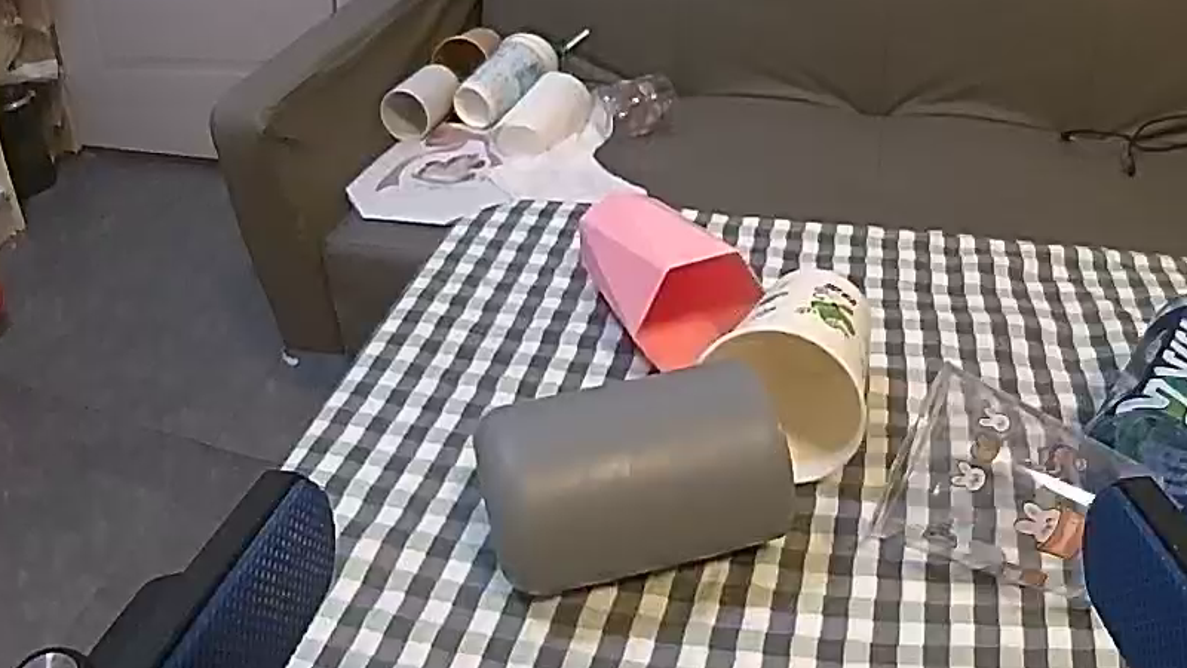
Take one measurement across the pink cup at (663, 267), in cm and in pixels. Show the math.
Real size: about 5.7 cm
Opposite edges: (610, 308), (708, 233)
Apparent size = sqrt((708 - 610)^2 + (308 - 233)^2) = 123 px
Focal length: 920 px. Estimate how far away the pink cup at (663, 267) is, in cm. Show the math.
Depth = focal length * real size / apparent size = 920 * 5.7 / 123 = 42.6 cm
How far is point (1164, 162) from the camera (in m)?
1.12
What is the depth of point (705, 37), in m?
1.25
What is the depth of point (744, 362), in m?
0.35
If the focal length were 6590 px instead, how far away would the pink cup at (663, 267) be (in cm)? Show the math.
Depth = focal length * real size / apparent size = 6590 * 5.7 / 123 = 305.4 cm
